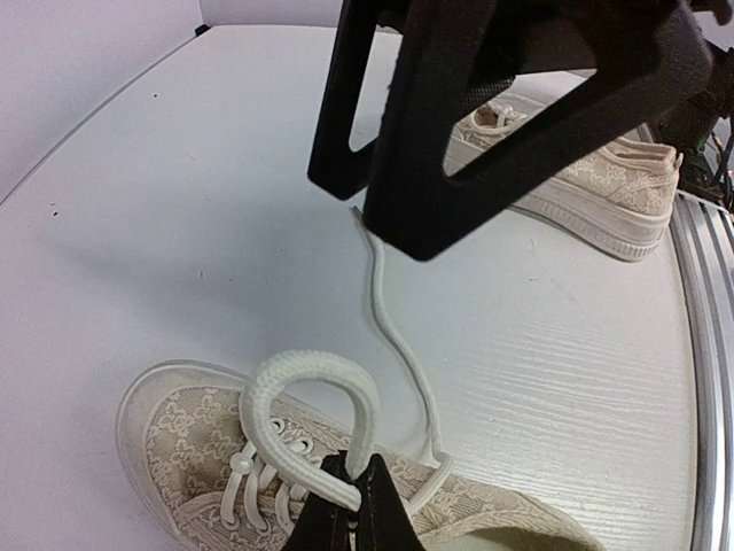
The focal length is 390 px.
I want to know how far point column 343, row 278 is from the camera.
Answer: 264 millimeters.
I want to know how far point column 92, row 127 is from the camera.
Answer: 408 millimeters.
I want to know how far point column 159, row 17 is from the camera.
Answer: 523 millimeters.
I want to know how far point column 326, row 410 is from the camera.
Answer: 210 millimeters.
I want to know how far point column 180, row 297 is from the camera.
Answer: 256 millimeters.
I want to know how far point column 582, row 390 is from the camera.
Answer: 210 millimeters.
